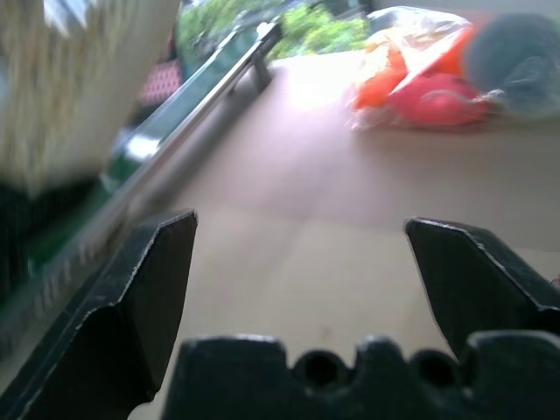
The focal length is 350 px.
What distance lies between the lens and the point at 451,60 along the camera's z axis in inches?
13.08

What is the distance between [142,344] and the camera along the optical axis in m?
0.06

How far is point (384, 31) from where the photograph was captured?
0.40 metres

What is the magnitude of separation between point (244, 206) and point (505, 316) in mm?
341

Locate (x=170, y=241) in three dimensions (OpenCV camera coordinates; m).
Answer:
(-0.024, 0.007, 0.079)

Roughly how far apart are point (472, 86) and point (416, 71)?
0.06 metres

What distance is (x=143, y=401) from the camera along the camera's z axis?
0.07m

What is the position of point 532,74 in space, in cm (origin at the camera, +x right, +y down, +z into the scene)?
(22.4, -11.9, 30.1)

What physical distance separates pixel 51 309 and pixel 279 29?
1.767ft

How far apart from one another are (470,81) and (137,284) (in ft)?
1.19

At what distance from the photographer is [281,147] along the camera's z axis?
1.499 feet

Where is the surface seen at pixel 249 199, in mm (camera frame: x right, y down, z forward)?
(-31, -12, 402)

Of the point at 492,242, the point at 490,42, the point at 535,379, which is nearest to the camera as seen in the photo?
the point at 535,379

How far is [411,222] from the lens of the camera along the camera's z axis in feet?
0.34

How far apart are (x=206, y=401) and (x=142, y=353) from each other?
0.081 feet

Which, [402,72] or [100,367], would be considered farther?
[402,72]

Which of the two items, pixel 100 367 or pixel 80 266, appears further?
pixel 80 266

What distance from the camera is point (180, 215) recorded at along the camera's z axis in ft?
0.30

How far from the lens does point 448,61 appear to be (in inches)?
13.14

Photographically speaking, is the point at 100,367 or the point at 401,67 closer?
the point at 100,367

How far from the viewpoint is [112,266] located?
65mm

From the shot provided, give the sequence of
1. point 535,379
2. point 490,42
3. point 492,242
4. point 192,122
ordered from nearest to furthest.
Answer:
point 535,379 < point 492,242 < point 490,42 < point 192,122
